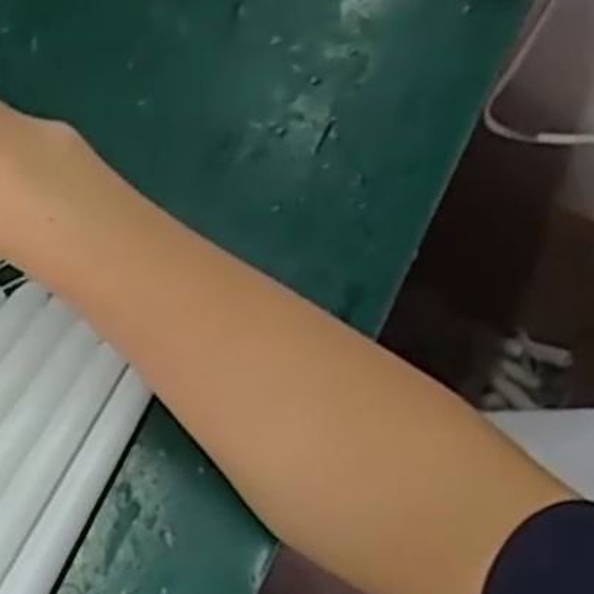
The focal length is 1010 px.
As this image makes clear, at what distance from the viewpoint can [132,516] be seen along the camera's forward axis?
33.0cm

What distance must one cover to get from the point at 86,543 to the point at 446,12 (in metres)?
0.256

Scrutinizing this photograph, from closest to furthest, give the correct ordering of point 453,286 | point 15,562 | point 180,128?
point 15,562
point 180,128
point 453,286

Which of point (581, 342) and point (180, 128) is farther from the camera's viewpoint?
point (581, 342)

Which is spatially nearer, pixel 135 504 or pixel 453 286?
pixel 135 504

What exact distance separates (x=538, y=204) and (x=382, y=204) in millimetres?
552

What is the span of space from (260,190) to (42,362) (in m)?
0.109

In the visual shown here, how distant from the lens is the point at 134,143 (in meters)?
0.391

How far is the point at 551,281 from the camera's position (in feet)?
3.446

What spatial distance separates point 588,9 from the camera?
83.6 cm

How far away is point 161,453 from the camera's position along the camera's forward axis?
13.33 inches

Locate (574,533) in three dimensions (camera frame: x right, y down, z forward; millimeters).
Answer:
(80, 69, 307)

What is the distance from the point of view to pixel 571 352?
1.090m

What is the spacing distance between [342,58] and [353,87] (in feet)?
0.044

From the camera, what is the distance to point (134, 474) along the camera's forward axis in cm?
33.5

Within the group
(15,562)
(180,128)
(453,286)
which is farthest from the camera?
(453,286)

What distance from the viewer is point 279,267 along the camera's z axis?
37.8cm

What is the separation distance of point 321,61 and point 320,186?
55 mm

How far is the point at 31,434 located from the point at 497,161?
0.675 m

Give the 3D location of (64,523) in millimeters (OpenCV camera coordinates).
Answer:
(-76, 74, 320)

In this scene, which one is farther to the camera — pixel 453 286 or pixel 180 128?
pixel 453 286

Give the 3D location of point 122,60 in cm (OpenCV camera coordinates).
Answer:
(-7.0, -9.5, 40.3)

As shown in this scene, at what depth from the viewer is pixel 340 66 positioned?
411mm
